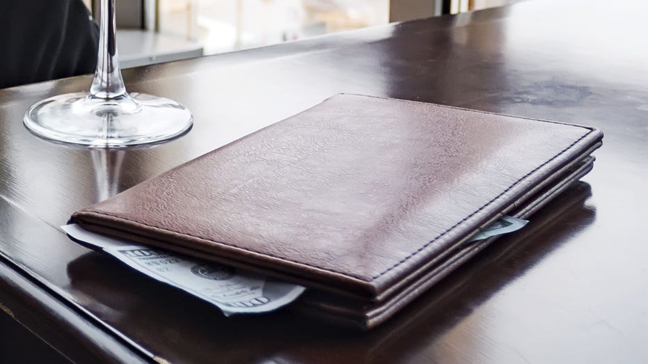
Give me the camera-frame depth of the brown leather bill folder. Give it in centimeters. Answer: 42.3
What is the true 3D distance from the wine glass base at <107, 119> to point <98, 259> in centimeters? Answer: 15.7
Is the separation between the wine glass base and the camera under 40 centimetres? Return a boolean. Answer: false
